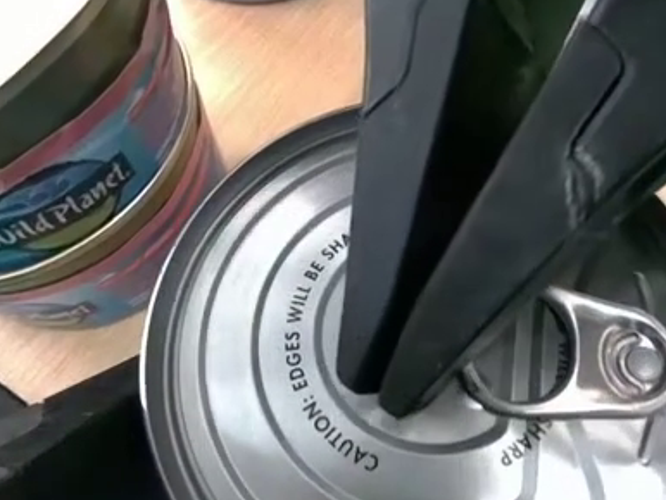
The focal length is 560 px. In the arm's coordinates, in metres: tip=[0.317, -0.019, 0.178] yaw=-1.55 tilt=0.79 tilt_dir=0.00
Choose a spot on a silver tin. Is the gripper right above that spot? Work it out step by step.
Silver tin: at (444, 404)
Where the gripper would land: (425, 355)
Gap right in the image ≈ 0.000 m
Gap up in the image ≈ -0.015 m
Image right, in the arm's axes = (cos(yaw), sin(yaw)) = (cos(-1.55), sin(-1.55)) = (0.021, -1.000)
Image up, in the arm's axes = (-sin(yaw), cos(yaw)) = (1.000, 0.021)
Move = gap right × image right + gap up × image up = 0.000 × (0.021, -1.000) + (-0.015) × (1.000, 0.021) = (-0.015, 0.000) m
Target = tip + move = (0.317, -0.019) + (-0.015, 0.000) = (0.302, -0.019) m
Distance to move = √((-0.015)² + 0.000²) = 0.015 m
Lined up (within 0.02 m)? 0.015 < 0.02, so yes
